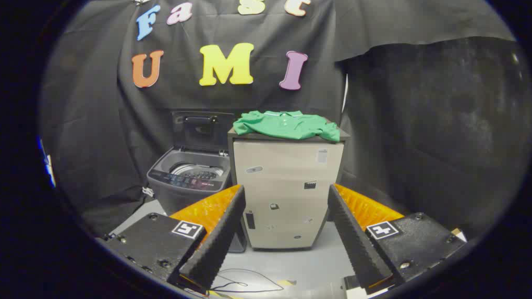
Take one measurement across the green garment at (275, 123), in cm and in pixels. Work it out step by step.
True span ~ 33.9 cm
Edge pixels: (235, 121), (337, 127)
Span in the image = sqrt((337 - 235)**2 + (127 - 121)**2) = 102 px
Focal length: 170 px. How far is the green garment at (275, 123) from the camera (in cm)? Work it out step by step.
Depth = focal length * true span / span in the image = 170 * 33.9 / 102 = 56.5 cm
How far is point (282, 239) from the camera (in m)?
0.69
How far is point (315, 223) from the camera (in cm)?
65.5
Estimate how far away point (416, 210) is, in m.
0.48
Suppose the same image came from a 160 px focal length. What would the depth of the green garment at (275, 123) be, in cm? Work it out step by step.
Depth = focal length * true span / span in the image = 160 * 33.9 / 102 = 53.2 cm
